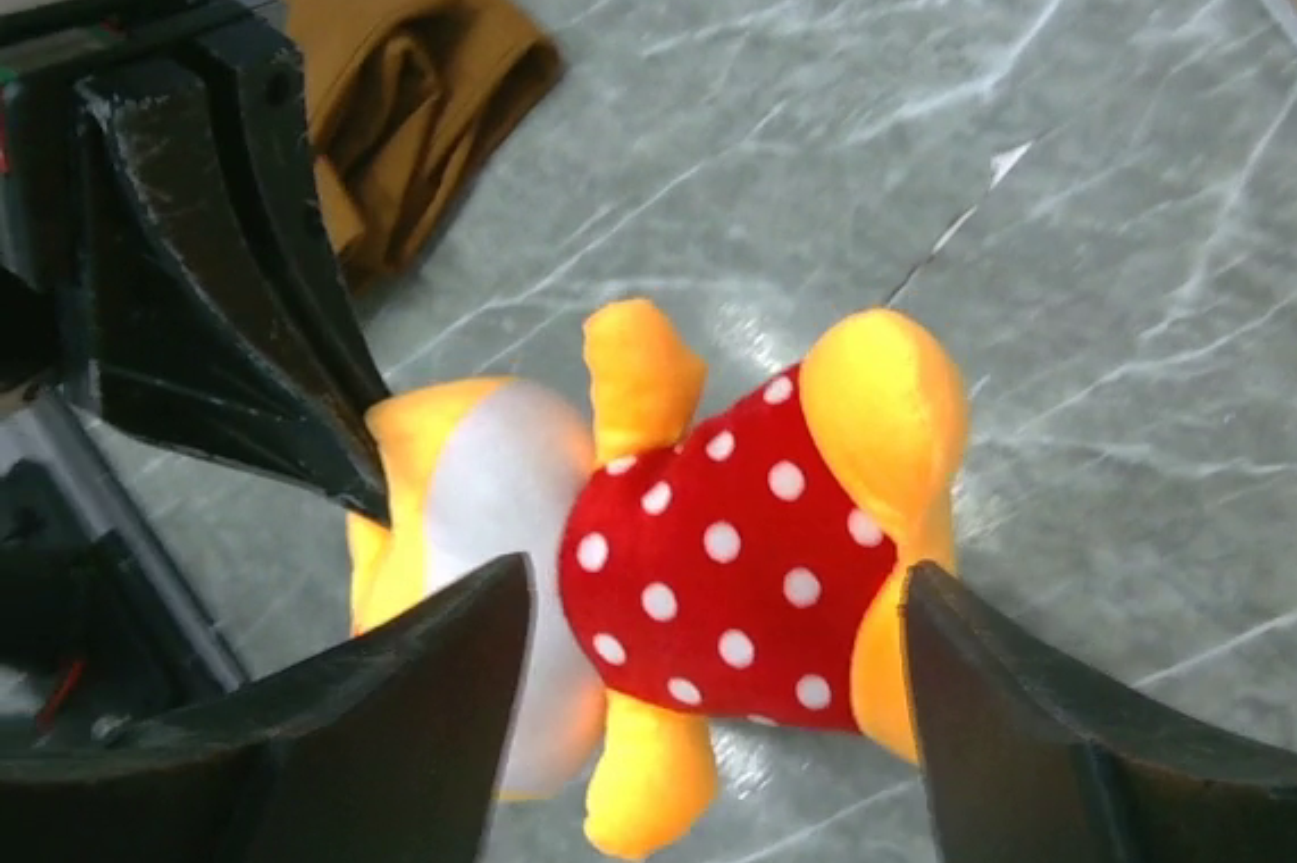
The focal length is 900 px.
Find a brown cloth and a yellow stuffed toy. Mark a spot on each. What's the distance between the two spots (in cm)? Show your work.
Brown cloth: at (425, 64), depth ≈ 43.4 cm
Yellow stuffed toy: at (723, 562), depth ≈ 19.0 cm
Difference in the image plane ≈ 26.5 cm
Depth difference = 43.4 - 19.0 = 24.4 cm
Straight-line distance = sqrt(difference in the image plane^2 + depth difference^2) = sqrt(26.5^2 + 24.4^2) = 36.0 cm
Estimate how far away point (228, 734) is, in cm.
7.5
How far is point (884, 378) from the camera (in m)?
0.172
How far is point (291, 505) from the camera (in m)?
0.460
